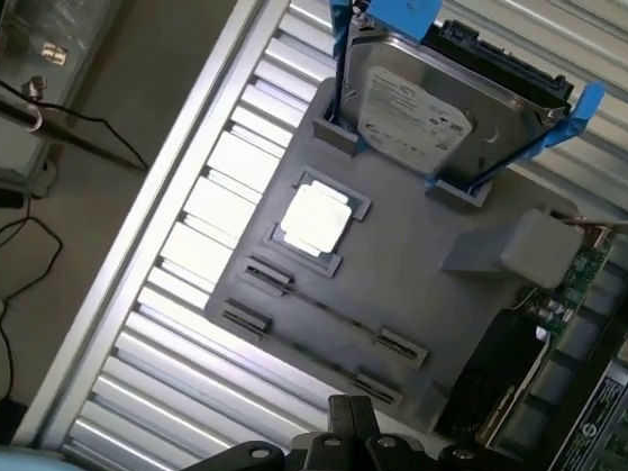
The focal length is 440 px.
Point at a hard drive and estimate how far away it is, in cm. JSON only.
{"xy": [424, 108], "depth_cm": 22.6}
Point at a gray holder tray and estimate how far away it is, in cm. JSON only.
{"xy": [407, 259], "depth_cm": 33.2}
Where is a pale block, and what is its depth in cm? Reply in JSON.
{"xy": [536, 250], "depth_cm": 19.4}
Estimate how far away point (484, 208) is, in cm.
33.0
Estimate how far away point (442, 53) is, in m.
0.183
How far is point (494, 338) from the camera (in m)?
0.292
